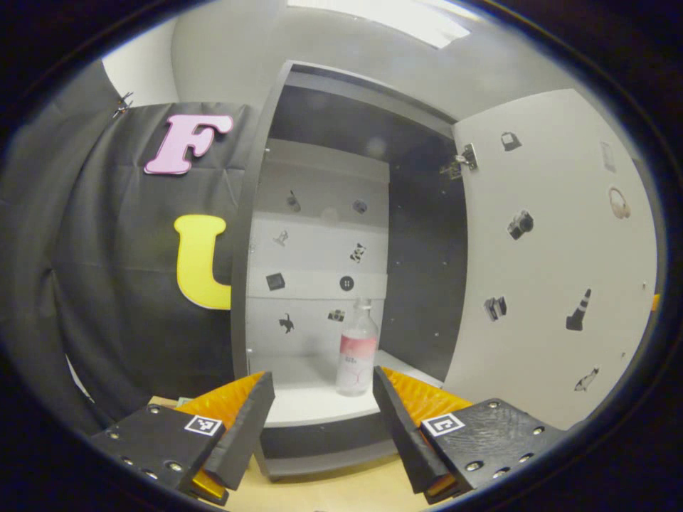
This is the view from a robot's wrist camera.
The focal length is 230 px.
From the camera's viewpoint, the farther of the cabinet seen at <324, 270> and the bottle seen at <356, 350> is the cabinet.
When point <141, 244> and the shelf seen at <303, 402> are compared by camera distance, the farther is point <141, 244>.
Comparing point <383, 166> with point <270, 109>, the nearer to the camera is point <270, 109>.
